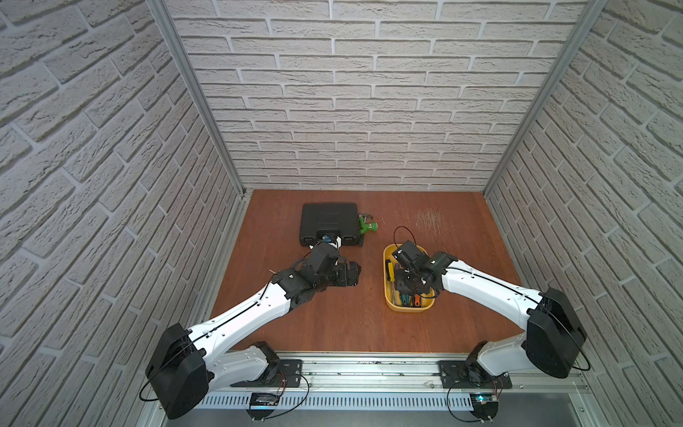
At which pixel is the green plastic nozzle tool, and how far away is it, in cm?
(364, 227), 106.6 cm
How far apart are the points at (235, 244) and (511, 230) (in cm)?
114.9
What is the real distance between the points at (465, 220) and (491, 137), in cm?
35.3
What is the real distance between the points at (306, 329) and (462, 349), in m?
0.500
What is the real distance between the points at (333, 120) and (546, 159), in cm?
77.3
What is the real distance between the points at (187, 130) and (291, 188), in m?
0.493
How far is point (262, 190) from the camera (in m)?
1.245
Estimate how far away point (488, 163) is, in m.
1.144
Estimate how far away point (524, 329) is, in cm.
46.4
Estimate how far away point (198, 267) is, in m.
0.938
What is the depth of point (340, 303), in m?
0.897
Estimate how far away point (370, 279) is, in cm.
95.3
